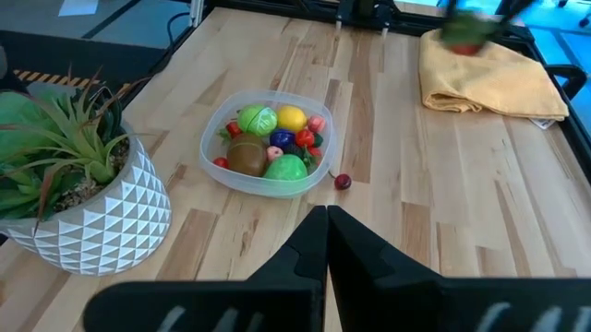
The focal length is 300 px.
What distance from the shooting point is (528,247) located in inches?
14.25

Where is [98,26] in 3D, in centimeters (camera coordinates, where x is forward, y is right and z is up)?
(212.7, -146.0, 101.1)

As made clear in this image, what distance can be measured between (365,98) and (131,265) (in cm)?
42.5

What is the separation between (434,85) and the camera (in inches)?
20.06

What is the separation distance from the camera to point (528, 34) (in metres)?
0.672

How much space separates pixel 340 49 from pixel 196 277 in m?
0.514

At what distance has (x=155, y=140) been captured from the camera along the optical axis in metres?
0.436

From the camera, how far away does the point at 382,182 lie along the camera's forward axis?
412mm

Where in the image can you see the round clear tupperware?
[268, 143]

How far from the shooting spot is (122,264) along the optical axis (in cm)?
30.3

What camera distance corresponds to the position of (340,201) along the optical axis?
0.389 metres

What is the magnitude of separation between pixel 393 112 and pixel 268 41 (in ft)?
1.010

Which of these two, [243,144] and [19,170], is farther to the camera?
[243,144]

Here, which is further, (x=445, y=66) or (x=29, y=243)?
(x=445, y=66)

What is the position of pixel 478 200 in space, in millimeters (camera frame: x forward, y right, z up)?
(402, 240, -46)

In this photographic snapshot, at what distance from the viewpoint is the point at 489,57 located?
0.563 m

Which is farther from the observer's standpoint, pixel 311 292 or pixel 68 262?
pixel 68 262

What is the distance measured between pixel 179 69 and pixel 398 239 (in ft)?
1.549
